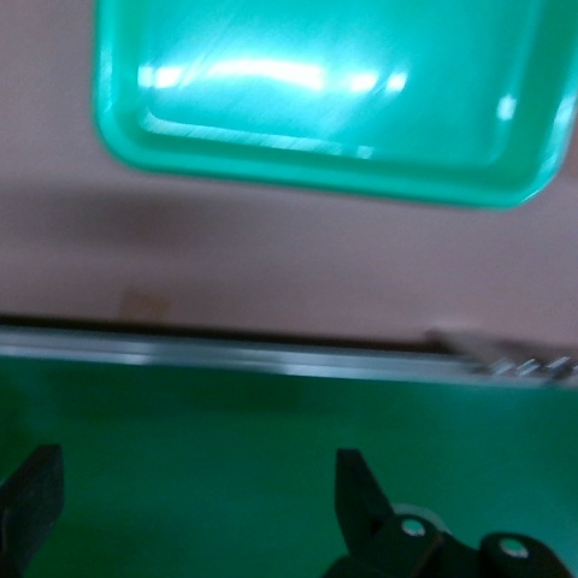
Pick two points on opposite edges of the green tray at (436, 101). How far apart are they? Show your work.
Physical span ≈ 25.6 cm
Opposite edges: (93, 103), (577, 103)
Apparent span = 577 − 93 = 484 px
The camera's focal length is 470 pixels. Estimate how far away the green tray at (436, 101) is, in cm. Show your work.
Depth = focal length × physical span / apparent span = 470 × 25.6 / 484 = 24.9 cm
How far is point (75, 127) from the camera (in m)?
0.258
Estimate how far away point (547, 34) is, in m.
0.251
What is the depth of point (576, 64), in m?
0.243
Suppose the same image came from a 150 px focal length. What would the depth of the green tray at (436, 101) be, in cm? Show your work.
Depth = focal length × physical span / apparent span = 150 × 25.6 / 484 = 7.9 cm
